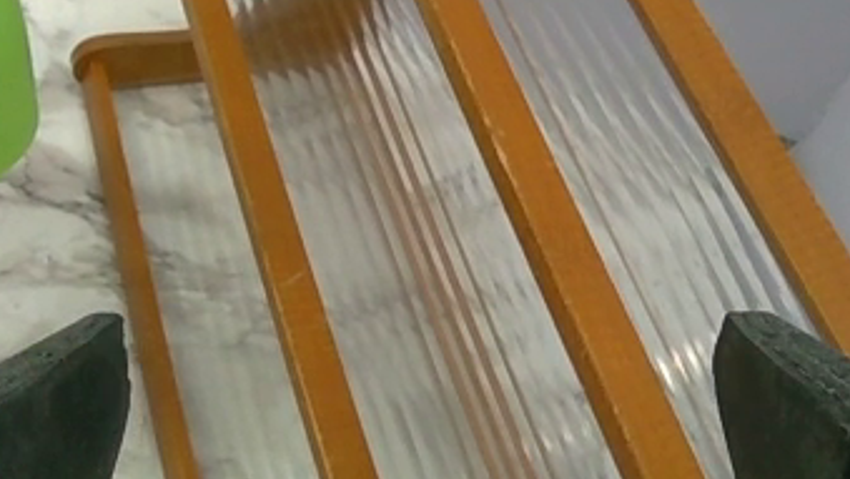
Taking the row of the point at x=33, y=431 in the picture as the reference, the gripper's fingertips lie above it.
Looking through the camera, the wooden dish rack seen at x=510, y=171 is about 11 inches away.
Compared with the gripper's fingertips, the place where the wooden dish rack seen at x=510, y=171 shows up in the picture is higher.
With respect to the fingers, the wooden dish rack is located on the right.
